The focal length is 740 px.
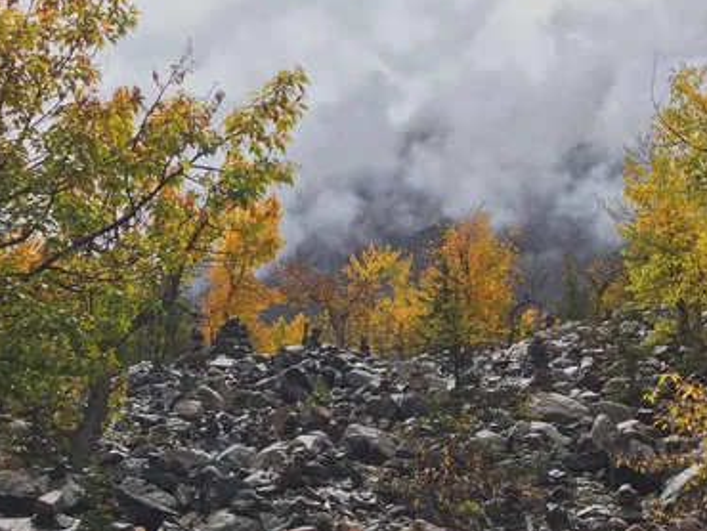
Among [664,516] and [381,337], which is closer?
[664,516]

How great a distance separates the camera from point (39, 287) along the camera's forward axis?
1008cm

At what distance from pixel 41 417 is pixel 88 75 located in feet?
44.6

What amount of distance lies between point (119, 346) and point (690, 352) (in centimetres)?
2235

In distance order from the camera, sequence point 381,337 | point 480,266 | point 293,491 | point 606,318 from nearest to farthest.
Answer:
1. point 293,491
2. point 606,318
3. point 480,266
4. point 381,337

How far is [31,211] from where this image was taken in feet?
30.6

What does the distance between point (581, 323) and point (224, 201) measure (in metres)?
39.7

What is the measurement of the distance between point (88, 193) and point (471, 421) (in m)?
13.7

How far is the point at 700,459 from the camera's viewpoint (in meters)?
14.7

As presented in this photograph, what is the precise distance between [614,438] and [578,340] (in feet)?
70.7

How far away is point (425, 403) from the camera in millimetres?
25038

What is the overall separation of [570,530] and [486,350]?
31.8m

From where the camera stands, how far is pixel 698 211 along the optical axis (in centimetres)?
2308

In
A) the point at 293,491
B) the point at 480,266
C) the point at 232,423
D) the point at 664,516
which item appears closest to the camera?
the point at 664,516

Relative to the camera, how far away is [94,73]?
10.8m

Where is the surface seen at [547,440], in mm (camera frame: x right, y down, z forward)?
(4978, 4516, 20119)

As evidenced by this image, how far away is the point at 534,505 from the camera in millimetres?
15120

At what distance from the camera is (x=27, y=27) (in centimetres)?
958

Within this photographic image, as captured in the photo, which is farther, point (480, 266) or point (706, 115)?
point (480, 266)

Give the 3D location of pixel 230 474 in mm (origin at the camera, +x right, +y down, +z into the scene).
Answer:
(-2724, 4581, 16300)

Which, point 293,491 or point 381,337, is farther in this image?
point 381,337

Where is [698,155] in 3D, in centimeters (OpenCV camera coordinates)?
(943, -306, 2129)

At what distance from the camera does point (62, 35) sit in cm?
1057
